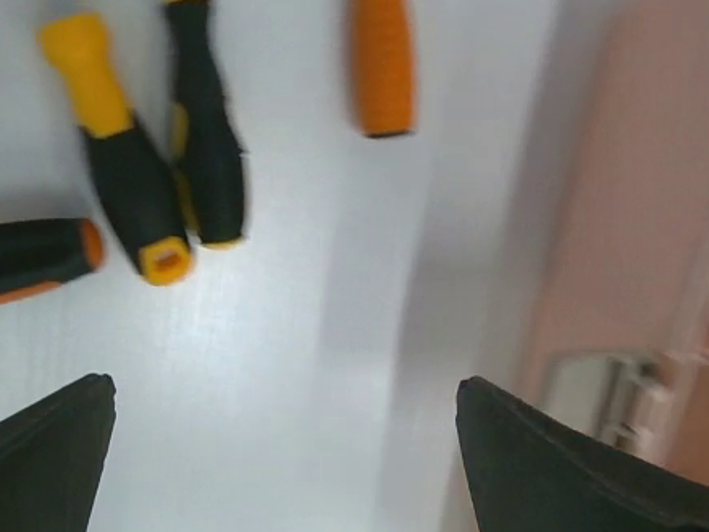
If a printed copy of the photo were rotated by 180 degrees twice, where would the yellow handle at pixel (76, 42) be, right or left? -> Left
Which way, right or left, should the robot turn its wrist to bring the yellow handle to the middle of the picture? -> Left
